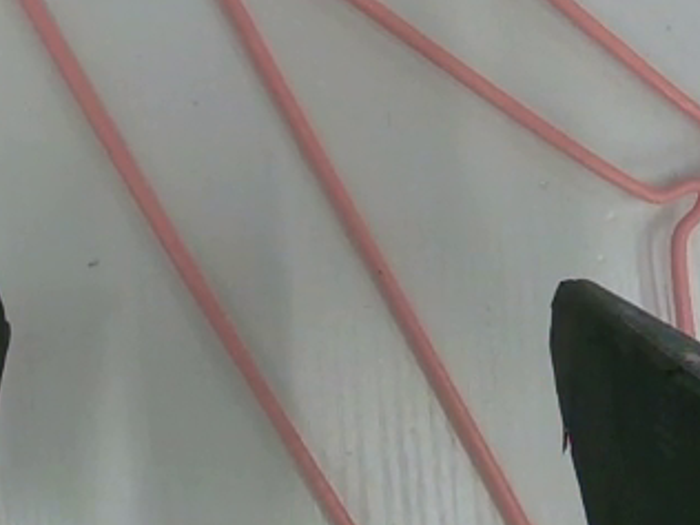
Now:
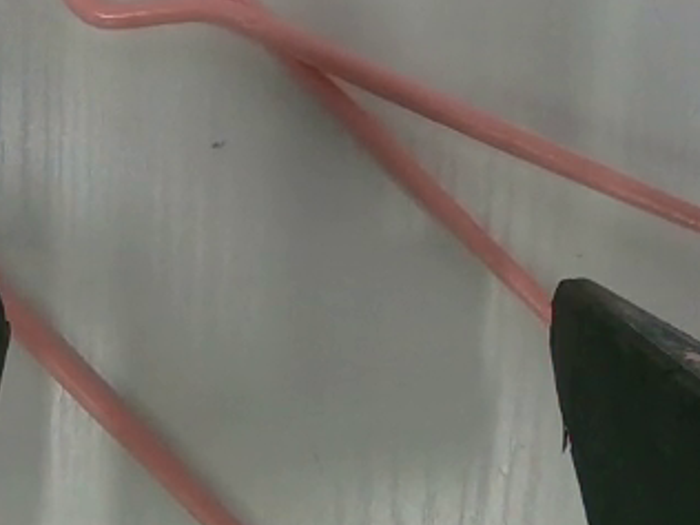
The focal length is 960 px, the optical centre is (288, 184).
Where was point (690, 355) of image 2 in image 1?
on the gripper
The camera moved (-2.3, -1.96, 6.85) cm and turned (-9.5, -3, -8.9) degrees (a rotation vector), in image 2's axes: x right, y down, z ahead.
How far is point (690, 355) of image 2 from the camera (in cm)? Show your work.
In image 1: it moves with the camera, so can't triangulate
Depth by eye ≈ 10.9 cm
